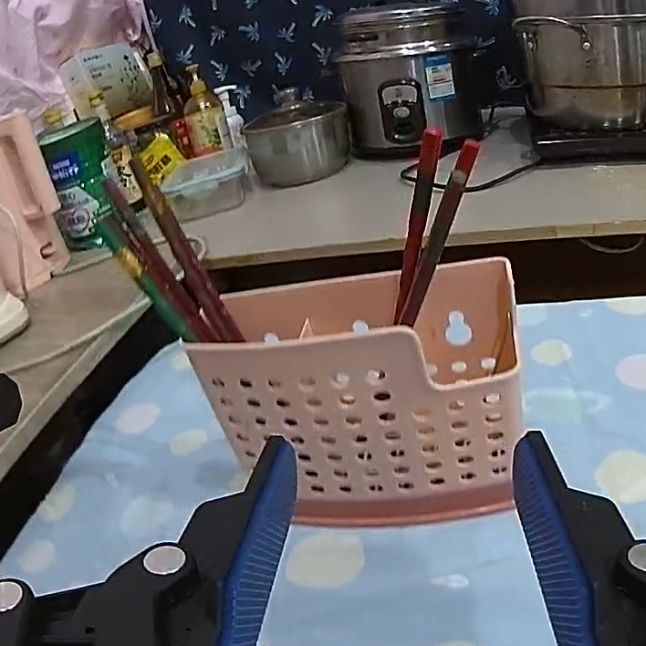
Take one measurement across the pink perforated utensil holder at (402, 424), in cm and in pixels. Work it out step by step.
Actual span: about 15.8 cm
Edges: (344, 278), (377, 525)
Span in the image = sqrt((377 - 344)^2 + (525 - 278)^2) = 249 px
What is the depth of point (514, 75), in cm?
109.6
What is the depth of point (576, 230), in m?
0.618
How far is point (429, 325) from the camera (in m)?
0.340
